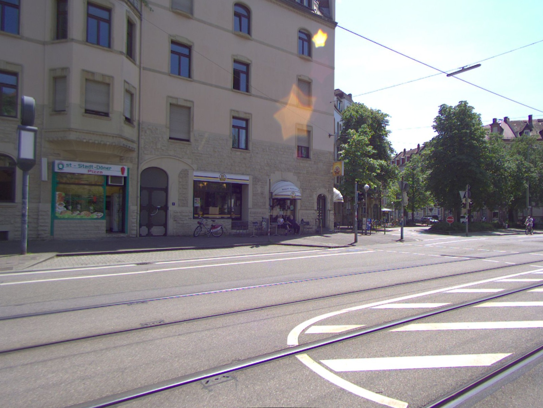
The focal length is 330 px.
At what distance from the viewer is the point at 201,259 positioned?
10.9 meters

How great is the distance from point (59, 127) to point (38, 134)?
3.44ft

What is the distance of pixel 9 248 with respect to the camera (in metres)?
11.2

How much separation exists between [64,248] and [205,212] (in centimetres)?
828

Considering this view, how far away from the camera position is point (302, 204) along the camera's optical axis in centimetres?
2353

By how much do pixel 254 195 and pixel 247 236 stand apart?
12.7ft

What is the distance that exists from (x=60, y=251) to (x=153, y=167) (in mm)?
7293

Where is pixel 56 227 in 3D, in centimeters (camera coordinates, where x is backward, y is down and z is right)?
(-1551, 102, -974)

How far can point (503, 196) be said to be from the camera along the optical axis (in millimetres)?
41562

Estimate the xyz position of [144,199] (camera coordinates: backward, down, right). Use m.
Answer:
(-17.89, -0.22, -6.68)

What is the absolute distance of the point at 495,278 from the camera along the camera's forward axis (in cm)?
741

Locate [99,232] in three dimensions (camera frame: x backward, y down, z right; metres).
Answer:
(-16.45, 1.33, -8.30)

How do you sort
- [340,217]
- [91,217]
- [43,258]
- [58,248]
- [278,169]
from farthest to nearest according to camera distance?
1. [340,217]
2. [278,169]
3. [91,217]
4. [58,248]
5. [43,258]

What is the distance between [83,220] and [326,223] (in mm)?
15599

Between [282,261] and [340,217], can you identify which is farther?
[340,217]

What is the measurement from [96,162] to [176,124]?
4.68 meters

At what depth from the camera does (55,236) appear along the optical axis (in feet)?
48.9

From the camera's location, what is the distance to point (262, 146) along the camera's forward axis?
21771mm

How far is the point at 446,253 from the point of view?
12.8m

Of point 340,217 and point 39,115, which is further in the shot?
point 340,217

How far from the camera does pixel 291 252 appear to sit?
13.1 metres

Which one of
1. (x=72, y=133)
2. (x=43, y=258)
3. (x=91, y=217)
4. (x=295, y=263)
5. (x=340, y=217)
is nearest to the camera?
(x=295, y=263)

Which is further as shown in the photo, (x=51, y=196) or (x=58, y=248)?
(x=51, y=196)
